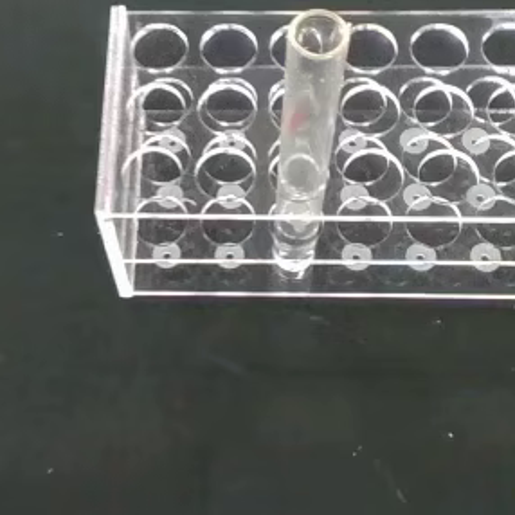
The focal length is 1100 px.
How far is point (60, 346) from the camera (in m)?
0.403
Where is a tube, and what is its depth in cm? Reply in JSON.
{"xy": [321, 33], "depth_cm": 28.9}
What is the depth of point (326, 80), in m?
0.291
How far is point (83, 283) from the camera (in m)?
0.414
